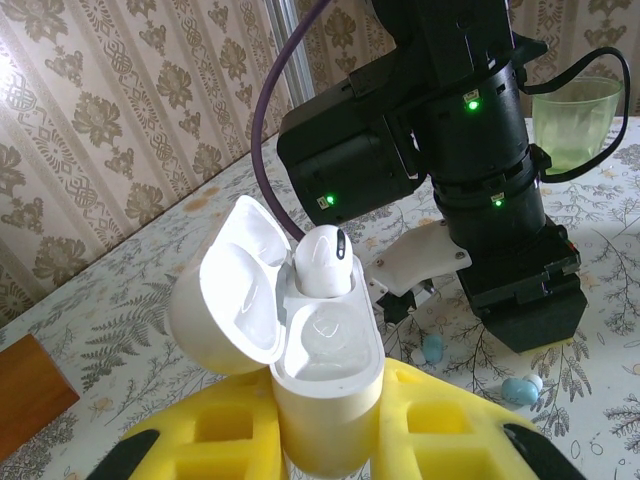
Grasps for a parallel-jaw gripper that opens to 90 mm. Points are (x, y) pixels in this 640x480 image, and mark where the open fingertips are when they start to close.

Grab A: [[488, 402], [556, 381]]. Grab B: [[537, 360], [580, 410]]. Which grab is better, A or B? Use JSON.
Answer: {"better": "A", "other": "misses"}

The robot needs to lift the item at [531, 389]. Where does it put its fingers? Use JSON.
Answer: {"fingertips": [[507, 369], [543, 421]]}

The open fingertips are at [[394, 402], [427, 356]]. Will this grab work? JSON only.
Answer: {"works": false, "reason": "finger_hits_object"}

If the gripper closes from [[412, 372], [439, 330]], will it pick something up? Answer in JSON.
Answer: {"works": true}

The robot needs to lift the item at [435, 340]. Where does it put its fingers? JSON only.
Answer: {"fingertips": [[408, 353], [458, 352]]}

